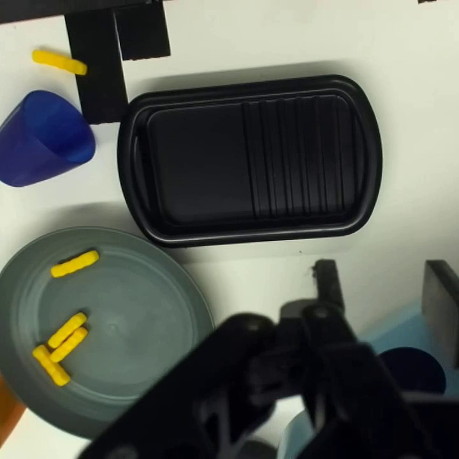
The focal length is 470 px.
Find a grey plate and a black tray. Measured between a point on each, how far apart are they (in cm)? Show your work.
Grey plate: pixel (136, 294), depth: about 53.8 cm
Black tray: pixel (249, 158), depth: about 49.4 cm
Offset across the image: about 20.1 cm
Depth offset = 53.8 - 49.4 = 4.4 cm
Total distance = sqrt(offset across the image^2 + depth offset^2) = sqrt(20.1^2 + 4.4^2) = 20.6 cm
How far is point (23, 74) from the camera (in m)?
0.48
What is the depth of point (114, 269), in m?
0.53
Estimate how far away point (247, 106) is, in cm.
47.8
